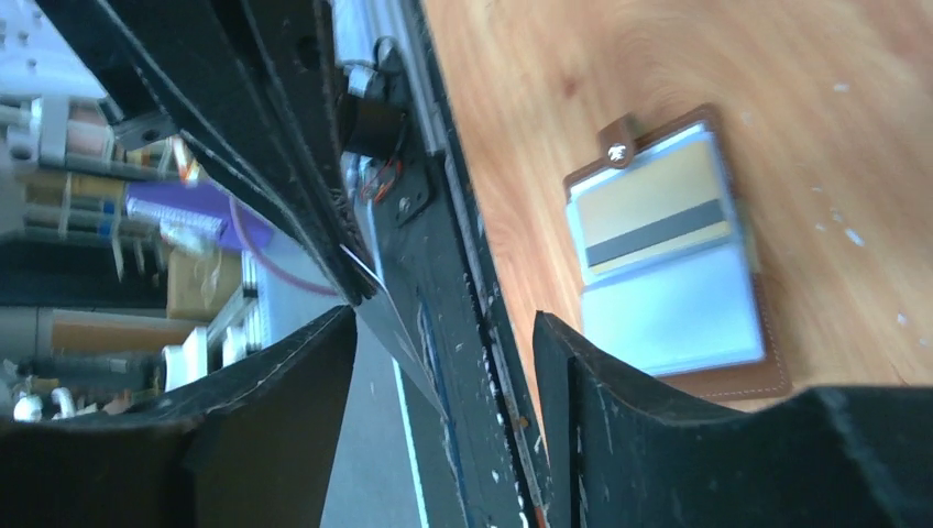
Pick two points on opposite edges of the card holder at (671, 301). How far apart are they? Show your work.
Physical size ≈ 9.5 cm
Opposite edges: (586, 284), (752, 242)
Size in pixels = √((752 − 586)² + (284 − 242)²) = 171 px
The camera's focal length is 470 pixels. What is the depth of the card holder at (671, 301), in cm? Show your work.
Distance from the camera = focal length × physical size ÷ size in pixels = 470 × 9.5 ÷ 171 = 26.1 cm
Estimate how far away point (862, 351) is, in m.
0.201
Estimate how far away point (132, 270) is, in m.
4.057
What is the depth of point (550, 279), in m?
0.335
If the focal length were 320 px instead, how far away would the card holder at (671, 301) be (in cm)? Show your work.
Distance from the camera = focal length × physical size ÷ size in pixels = 320 × 9.5 ÷ 171 = 17.8 cm
